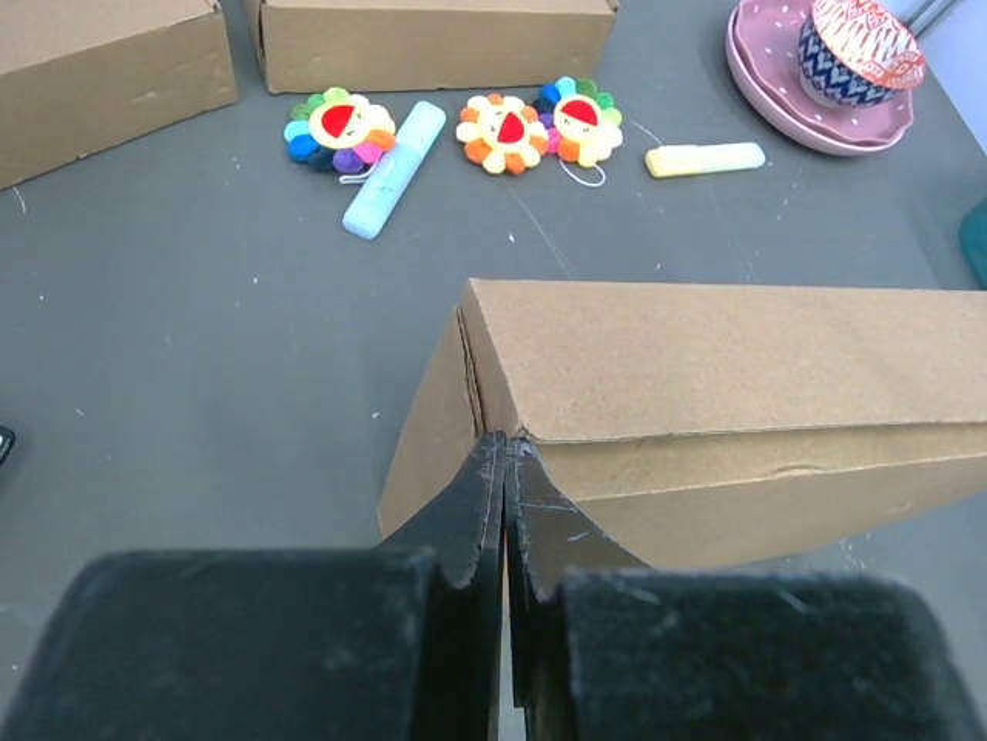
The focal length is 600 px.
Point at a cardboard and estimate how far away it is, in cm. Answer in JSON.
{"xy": [358, 45], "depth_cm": 39.6}
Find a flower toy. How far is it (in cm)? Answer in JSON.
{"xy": [501, 131], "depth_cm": 42.7}
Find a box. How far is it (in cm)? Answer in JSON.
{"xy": [728, 425], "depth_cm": 15.7}
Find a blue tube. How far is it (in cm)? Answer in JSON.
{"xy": [386, 186], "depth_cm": 38.4}
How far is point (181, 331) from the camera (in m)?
0.325
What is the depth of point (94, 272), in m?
0.324
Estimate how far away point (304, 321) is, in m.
0.348
